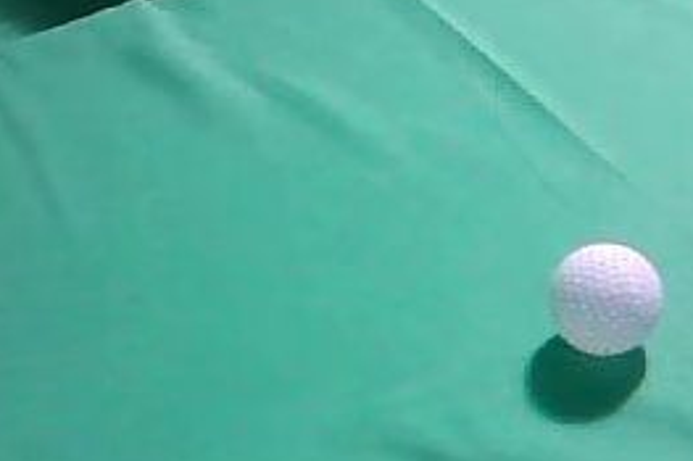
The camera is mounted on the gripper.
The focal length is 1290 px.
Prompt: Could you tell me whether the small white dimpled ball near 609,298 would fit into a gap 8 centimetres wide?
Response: Yep

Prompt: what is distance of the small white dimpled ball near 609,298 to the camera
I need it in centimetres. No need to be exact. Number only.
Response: 45

